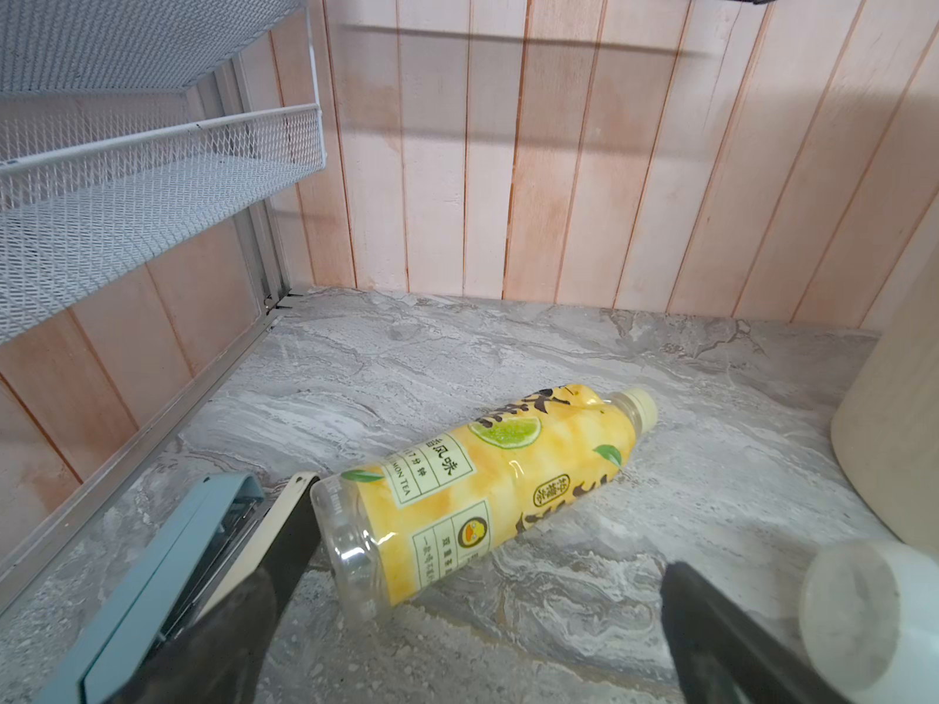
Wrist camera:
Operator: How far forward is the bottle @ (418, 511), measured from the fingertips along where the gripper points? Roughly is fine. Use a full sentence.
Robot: Along where the gripper points, the separation between its tips and the bottle @ (418, 511) is 0.07 m.
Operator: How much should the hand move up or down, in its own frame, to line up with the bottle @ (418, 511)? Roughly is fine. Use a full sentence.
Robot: In the gripper frame, the vertical correction needed to align with the bottle @ (418, 511) is 0.04 m down.
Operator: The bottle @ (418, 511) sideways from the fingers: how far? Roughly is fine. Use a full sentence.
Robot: In the left-right direction, the bottle @ (418, 511) is displaced from the claw by 0.02 m to the left.
